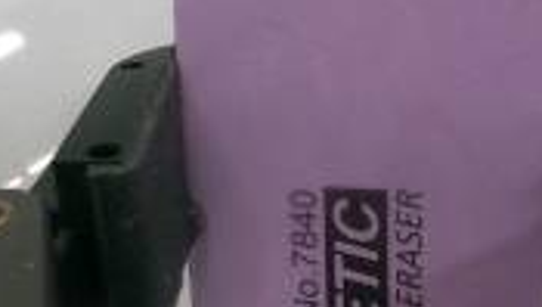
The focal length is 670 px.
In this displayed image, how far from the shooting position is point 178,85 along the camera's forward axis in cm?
10.4

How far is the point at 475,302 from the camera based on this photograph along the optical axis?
94 mm

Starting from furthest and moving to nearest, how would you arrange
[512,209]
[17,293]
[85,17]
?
[85,17], [512,209], [17,293]

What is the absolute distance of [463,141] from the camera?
91mm

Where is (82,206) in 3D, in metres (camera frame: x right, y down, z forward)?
(-0.022, 0.006, 0.082)

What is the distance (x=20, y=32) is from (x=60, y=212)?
3.48 inches

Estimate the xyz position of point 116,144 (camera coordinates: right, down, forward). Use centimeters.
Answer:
(-1.9, -0.1, 8.4)

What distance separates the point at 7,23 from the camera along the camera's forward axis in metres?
0.157

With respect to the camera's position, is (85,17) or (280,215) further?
(85,17)

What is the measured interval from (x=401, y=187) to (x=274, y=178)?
1.9 centimetres

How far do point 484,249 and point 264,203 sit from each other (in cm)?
3.2

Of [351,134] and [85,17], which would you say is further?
[85,17]

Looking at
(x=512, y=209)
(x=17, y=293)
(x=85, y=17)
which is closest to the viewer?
(x=17, y=293)

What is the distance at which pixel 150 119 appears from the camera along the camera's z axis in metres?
0.090

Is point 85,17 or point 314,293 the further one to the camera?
point 85,17

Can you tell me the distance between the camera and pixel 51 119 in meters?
0.163

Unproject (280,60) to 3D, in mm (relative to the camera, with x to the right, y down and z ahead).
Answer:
(2, -13, 97)

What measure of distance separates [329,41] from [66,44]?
93mm

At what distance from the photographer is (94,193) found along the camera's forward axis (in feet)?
0.258

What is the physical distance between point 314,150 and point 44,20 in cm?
9.4

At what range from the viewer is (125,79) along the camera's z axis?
10.1 centimetres

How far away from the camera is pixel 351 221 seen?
9.7 centimetres

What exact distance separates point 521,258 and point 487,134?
0.059ft
